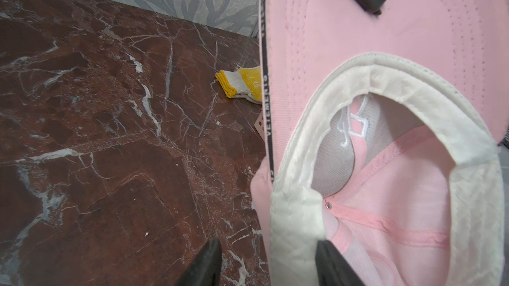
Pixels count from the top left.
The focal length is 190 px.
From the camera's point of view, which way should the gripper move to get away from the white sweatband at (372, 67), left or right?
left
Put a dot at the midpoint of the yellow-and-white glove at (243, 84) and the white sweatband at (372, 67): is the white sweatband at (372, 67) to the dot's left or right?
right
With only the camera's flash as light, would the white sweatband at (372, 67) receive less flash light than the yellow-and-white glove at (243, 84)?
no
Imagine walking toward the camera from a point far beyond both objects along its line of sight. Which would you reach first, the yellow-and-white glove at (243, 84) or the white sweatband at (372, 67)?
the yellow-and-white glove
